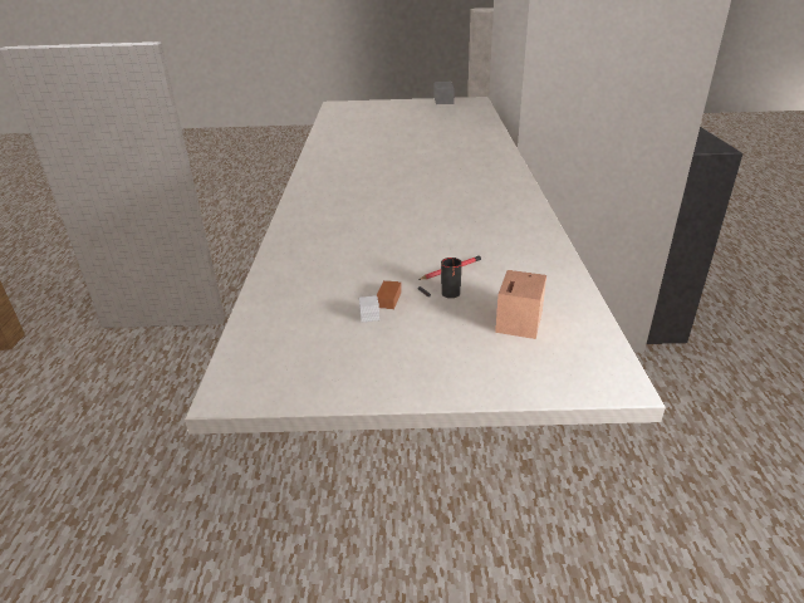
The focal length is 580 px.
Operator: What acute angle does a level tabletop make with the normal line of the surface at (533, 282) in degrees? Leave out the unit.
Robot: 90
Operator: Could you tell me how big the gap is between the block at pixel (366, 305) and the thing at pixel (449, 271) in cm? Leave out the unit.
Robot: 11.7
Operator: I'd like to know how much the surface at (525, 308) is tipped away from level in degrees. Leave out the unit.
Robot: 90
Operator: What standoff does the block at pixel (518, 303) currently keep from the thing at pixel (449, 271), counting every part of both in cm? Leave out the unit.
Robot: 7.9
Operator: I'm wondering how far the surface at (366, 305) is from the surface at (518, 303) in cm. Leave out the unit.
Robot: 23.6
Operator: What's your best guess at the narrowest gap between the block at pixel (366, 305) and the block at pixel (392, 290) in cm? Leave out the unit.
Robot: 0.9
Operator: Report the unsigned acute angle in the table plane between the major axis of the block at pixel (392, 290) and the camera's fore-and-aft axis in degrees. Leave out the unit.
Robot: 13
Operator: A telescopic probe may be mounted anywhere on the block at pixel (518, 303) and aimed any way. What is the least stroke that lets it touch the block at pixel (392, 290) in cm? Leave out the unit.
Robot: 17.2
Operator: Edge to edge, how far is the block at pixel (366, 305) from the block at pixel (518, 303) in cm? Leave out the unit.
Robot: 18.5
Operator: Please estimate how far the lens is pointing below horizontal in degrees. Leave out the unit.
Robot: 32
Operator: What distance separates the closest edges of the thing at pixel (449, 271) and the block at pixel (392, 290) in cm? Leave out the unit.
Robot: 6.9
